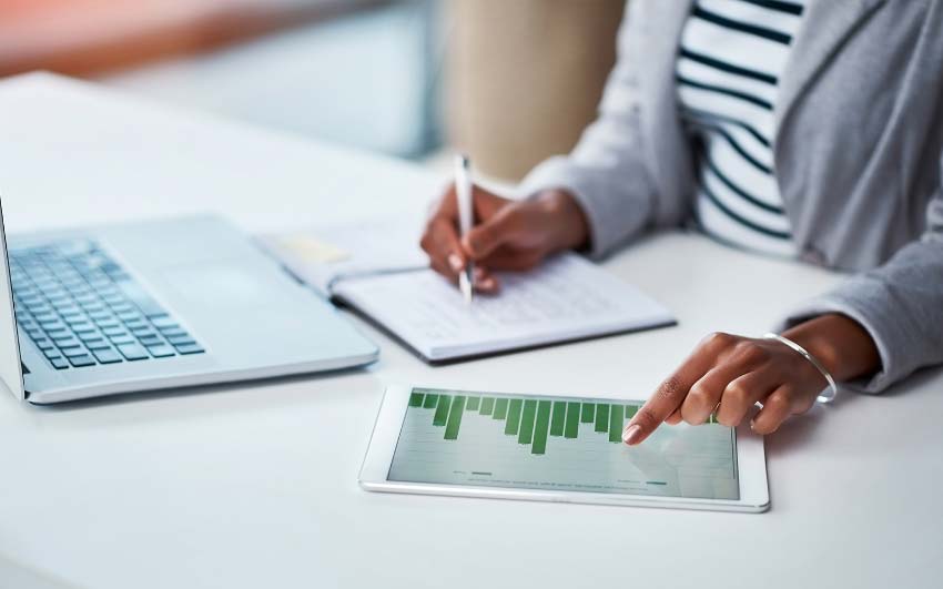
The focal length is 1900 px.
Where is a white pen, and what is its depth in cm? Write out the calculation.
Pixel: (465, 217)
Edge pixels: (463, 154), (467, 302)
Size in pixels = sqrt((467 - 463)**2 + (302 - 154)**2) = 148 px
True size ~ 10.3 cm
Depth = focal length * true size / size in pixels = 1900 * 10.3 / 148 = 132.2 cm
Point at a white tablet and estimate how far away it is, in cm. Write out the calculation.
Pixel: (556, 453)
Edge pixels: (373, 436), (766, 473)
Size in pixels = sqrt((766 - 373)**2 + (473 - 436)**2) = 395 px
True size ~ 22.3 cm
Depth = focal length * true size / size in pixels = 1900 * 22.3 / 395 = 107.3 cm
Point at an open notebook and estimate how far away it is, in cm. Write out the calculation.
Pixel: (444, 311)
Edge pixels: (261, 241), (670, 324)
Size in pixels = sqrt((670 - 261)**2 + (324 - 241)**2) = 417 px
True size ~ 28.0 cm
Depth = focal length * true size / size in pixels = 1900 * 28.0 / 417 = 127.6 cm
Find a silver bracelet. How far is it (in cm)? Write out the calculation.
Pixel: (814, 363)
Edge pixels: (773, 333), (835, 394)
Size in pixels = sqrt((835 - 773)**2 + (394 - 333)**2) = 87 px
True size ~ 5.2 cm
Depth = focal length * true size / size in pixels = 1900 * 5.2 / 87 = 113.6 cm
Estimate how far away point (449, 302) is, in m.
1.267
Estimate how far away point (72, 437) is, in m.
1.091
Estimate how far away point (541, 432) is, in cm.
109.9
